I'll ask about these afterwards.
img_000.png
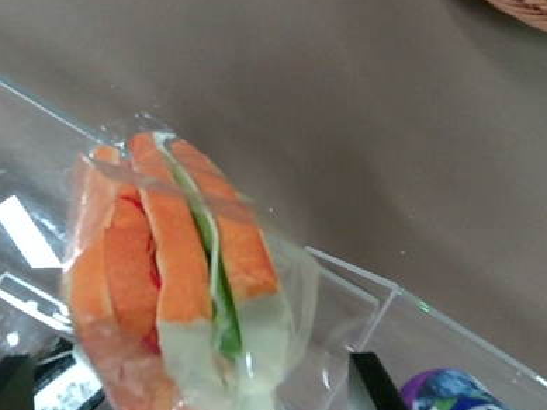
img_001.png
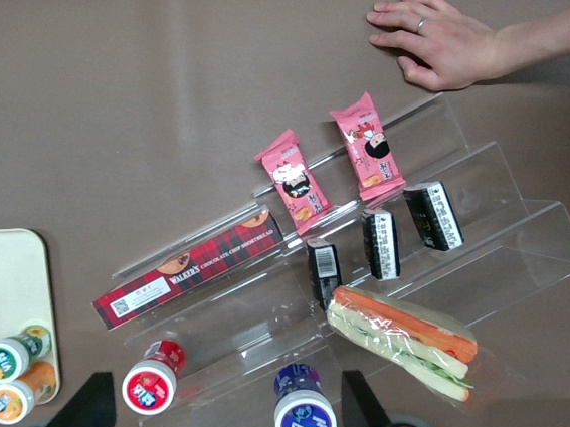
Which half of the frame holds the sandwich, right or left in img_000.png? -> left
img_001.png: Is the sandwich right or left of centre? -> right
